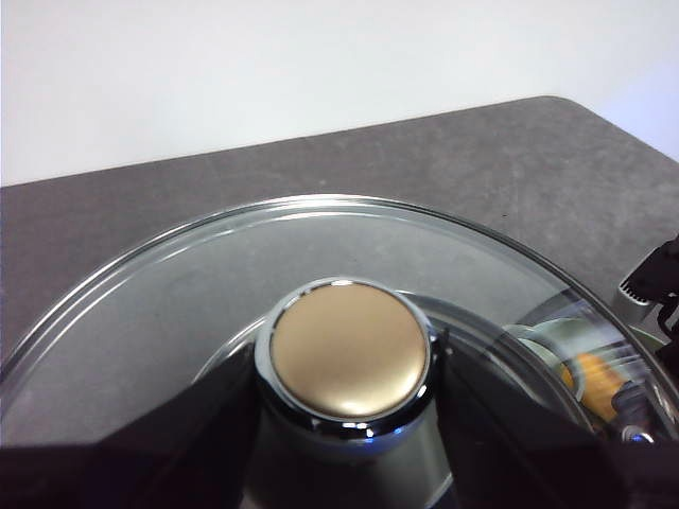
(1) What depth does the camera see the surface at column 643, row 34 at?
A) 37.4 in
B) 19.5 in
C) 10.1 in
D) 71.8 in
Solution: A)
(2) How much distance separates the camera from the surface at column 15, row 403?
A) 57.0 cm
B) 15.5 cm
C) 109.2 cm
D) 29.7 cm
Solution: B)
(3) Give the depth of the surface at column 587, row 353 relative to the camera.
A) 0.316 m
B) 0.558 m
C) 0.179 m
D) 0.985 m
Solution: C)
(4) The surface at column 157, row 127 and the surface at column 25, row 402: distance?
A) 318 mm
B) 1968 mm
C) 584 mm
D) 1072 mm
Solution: C)
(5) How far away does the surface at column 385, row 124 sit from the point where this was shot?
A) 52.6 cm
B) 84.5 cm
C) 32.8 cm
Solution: B)
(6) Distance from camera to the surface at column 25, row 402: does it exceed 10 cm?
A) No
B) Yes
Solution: B)
